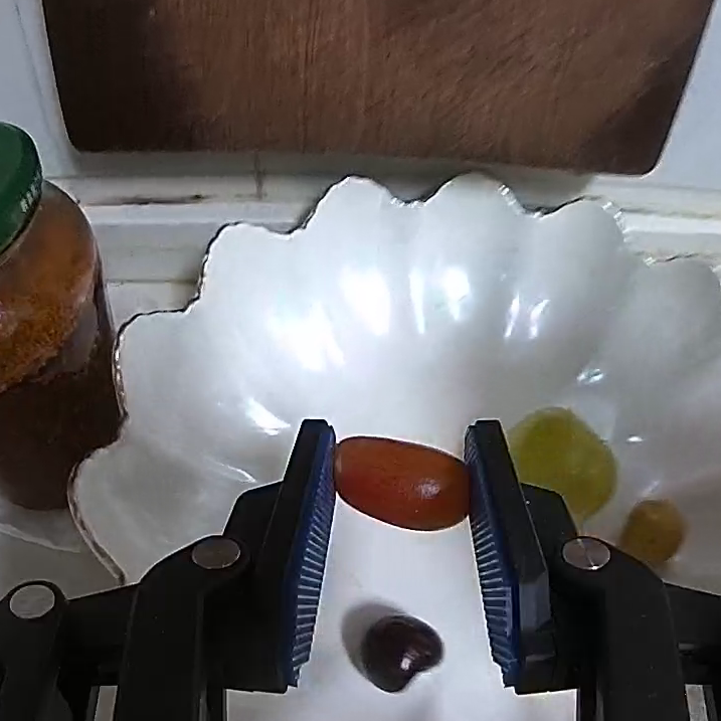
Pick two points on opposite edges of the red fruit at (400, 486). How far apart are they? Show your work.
Actual size ≈ 1.7 cm
Opposite edges: (394, 525), (408, 442)
Size in the image = √((408 − 394)² + (525 − 442)²) = 84 px
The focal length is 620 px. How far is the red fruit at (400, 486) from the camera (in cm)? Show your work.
Depth = focal length × actual size / size in the image = 620 × 1.7 / 84 = 12.5 cm
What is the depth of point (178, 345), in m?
0.226
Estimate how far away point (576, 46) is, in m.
0.225
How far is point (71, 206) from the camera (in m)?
0.201
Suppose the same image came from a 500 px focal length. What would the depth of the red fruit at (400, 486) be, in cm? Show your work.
Depth = focal length × actual size / size in the image = 500 × 1.7 / 84 = 10.1 cm
